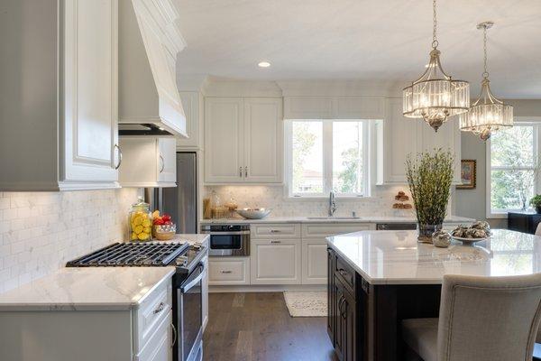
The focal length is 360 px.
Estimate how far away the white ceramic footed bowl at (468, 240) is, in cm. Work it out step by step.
Endpoints: (451, 238), (488, 238)
Real span: about 25.8 cm
Span in the image = 488 - 451 = 37 px
Depth = focal length * real span / span in the image = 360 * 25.8 / 37 = 251.0 cm
